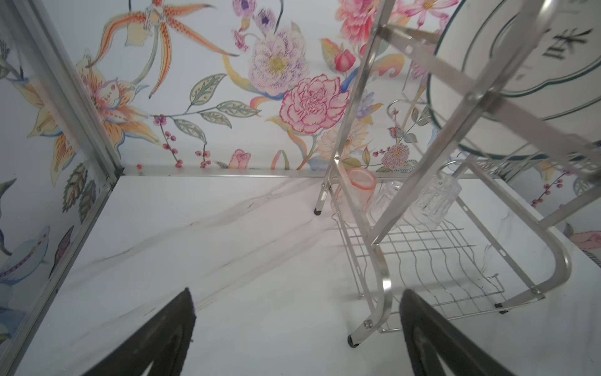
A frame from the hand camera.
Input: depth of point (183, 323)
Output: 0.087m, roughly.
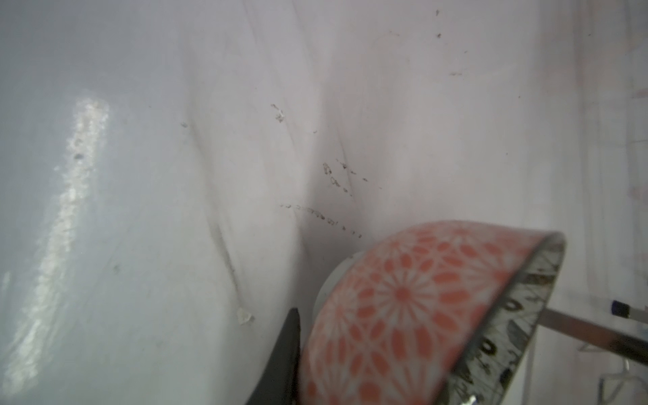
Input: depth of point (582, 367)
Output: 0.231m, roughly.
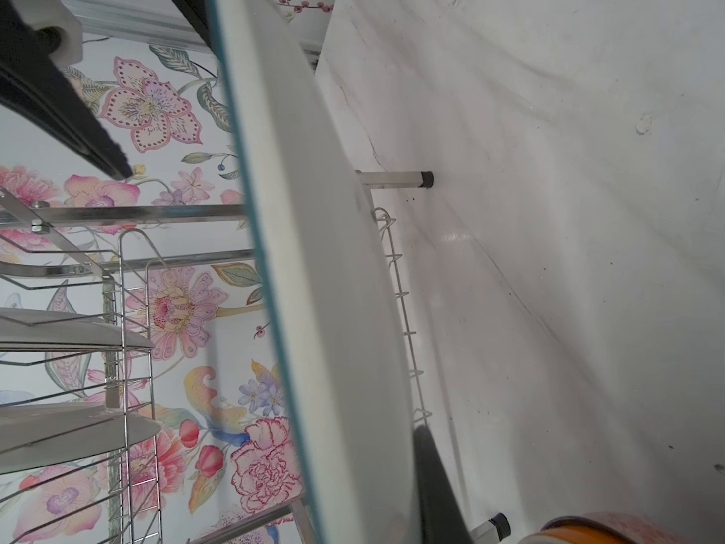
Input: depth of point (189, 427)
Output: 0.583m, roughly.
